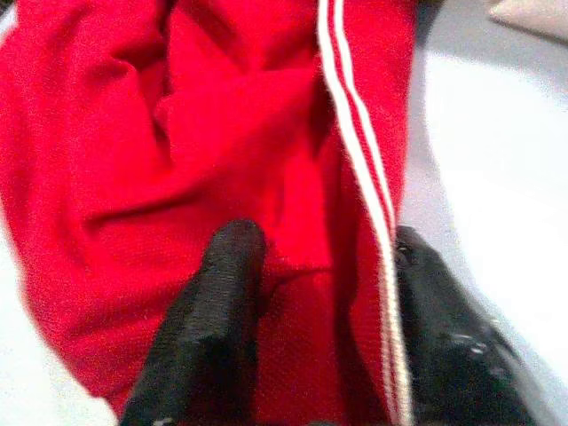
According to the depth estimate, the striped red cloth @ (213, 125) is 10.7 centimetres from the camera.
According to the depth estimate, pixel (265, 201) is 10.9 centimetres from the camera.
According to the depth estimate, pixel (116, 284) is 9.5 centimetres from the camera.
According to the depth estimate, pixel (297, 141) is 11.0 centimetres from the camera.
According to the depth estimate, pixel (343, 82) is 9.7 centimetres from the camera.
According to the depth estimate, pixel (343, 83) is 9.7 centimetres from the camera.
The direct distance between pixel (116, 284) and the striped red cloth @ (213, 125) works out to 5.2 centimetres.
